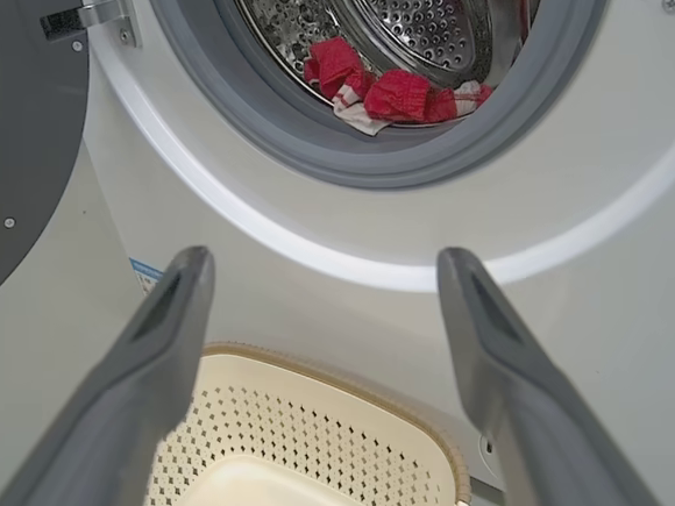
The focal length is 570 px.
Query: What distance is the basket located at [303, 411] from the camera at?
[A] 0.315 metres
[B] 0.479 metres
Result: B
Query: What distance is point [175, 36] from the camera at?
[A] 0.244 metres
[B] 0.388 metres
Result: B
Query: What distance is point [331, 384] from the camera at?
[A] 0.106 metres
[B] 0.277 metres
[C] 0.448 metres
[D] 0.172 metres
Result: C
